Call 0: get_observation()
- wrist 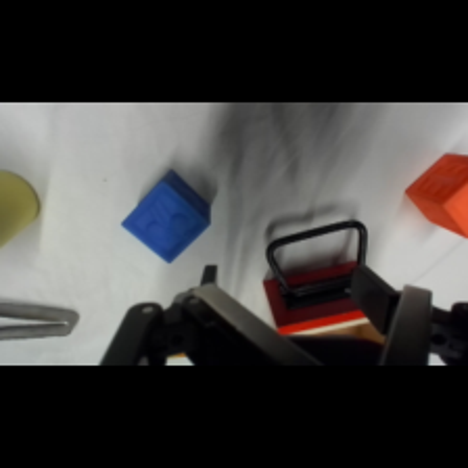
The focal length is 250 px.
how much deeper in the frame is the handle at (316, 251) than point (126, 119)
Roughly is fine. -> 6 cm
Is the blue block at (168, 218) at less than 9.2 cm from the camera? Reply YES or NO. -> NO
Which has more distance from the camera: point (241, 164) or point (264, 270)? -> point (264, 270)
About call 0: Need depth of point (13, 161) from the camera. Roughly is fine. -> 24 cm
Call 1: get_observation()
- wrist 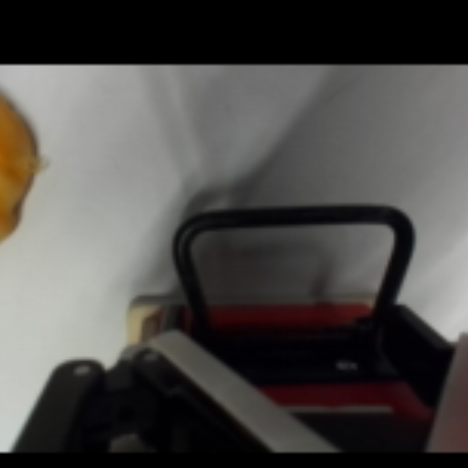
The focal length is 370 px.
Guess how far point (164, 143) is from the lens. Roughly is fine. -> 19 cm
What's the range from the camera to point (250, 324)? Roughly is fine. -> 17 cm
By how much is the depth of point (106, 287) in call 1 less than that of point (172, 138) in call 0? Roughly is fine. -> 4 cm
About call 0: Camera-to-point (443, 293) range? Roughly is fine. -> 34 cm
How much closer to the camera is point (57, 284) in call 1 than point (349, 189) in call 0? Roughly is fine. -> 8 cm
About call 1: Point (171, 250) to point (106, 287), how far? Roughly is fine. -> 4 cm
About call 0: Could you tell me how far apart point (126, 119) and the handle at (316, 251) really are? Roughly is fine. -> 25 cm
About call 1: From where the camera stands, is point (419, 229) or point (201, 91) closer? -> point (201, 91)
